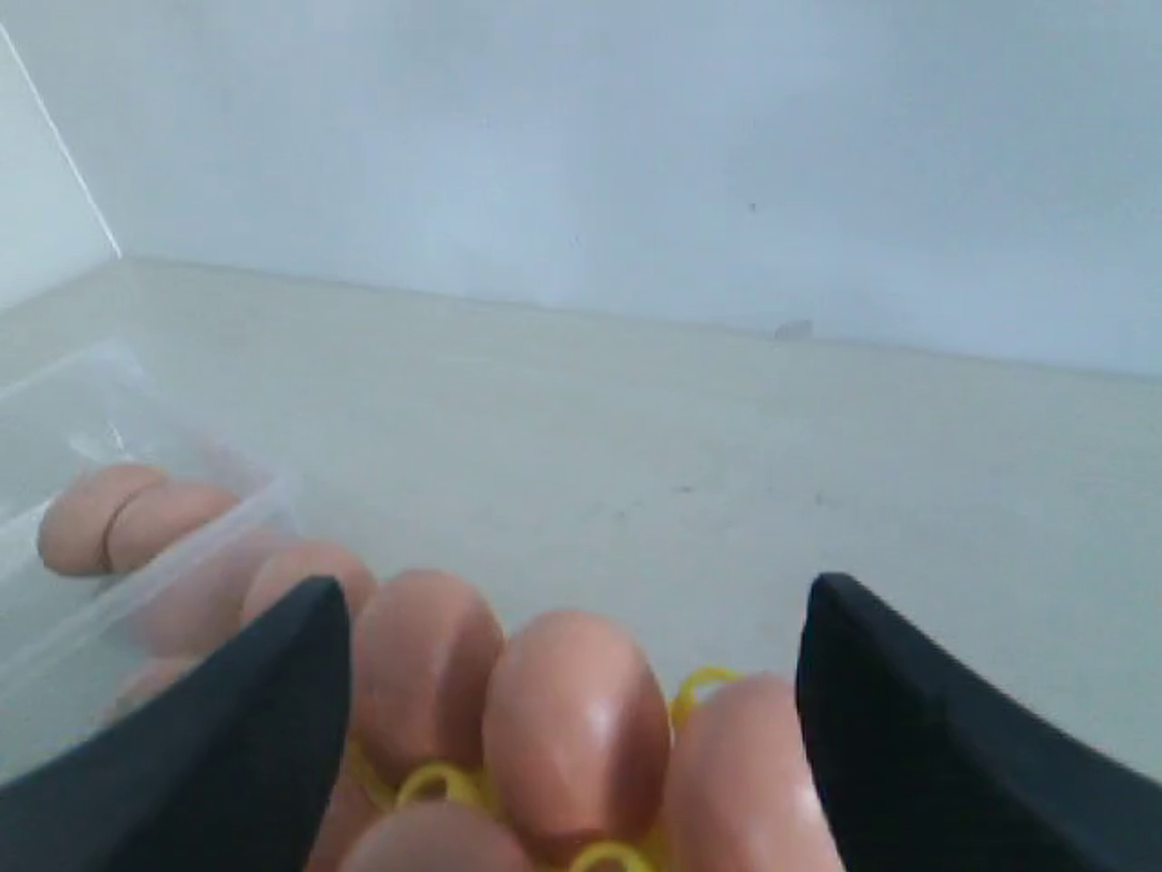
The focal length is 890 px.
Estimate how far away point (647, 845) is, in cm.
18.6
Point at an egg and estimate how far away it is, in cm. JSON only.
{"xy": [574, 713], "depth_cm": 18.6}
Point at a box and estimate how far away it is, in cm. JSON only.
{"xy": [91, 413], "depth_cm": 49.2}
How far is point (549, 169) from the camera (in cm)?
48.7
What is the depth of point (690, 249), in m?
0.455
